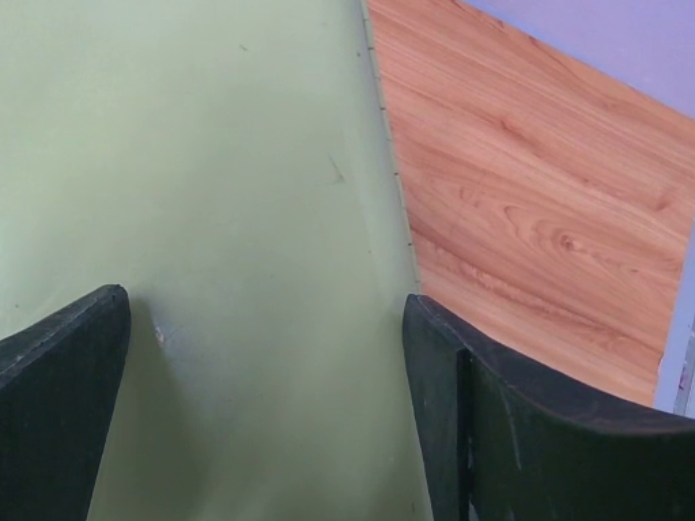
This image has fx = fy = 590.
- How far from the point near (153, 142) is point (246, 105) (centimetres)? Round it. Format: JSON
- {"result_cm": 3}
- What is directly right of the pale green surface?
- A reddish-brown wood-look surface is directly to its right.
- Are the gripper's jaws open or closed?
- Open
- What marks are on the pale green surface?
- It has a few small dark scuffs and specks.
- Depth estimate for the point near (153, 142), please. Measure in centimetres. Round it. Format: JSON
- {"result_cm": 16}
